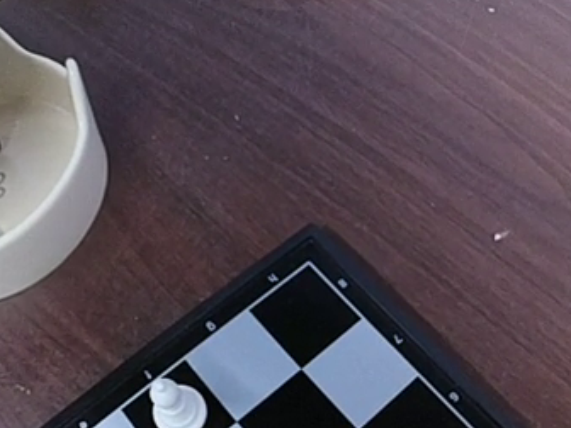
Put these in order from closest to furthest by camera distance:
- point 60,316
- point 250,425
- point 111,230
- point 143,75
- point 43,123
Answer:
point 250,425
point 60,316
point 111,230
point 43,123
point 143,75

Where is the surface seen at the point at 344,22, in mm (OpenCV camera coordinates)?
(34, -118, 342)

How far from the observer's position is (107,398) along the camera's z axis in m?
0.205

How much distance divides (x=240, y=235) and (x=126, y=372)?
0.082m

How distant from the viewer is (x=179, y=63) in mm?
323

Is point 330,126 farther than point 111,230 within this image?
Yes

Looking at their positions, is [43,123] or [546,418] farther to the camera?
[43,123]

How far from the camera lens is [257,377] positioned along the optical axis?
20.9 centimetres

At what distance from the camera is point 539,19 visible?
35.3 centimetres

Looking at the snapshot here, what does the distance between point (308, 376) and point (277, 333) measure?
2.1cm

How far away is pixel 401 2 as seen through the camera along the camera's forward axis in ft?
1.167

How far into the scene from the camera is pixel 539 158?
286mm

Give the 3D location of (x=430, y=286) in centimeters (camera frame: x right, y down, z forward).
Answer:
(6.4, 3.1, 24.7)

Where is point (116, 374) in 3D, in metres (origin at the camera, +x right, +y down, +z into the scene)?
(-0.066, 0.061, 0.212)

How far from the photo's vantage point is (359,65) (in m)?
0.321

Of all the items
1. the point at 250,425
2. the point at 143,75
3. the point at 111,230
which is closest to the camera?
the point at 250,425

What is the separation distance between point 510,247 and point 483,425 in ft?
0.307

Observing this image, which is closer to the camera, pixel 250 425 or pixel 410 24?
pixel 250 425

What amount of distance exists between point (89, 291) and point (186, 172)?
75mm

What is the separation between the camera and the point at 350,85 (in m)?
0.312

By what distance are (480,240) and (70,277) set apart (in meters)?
0.190

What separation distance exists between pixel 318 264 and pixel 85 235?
112 millimetres

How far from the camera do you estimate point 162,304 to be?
243 mm
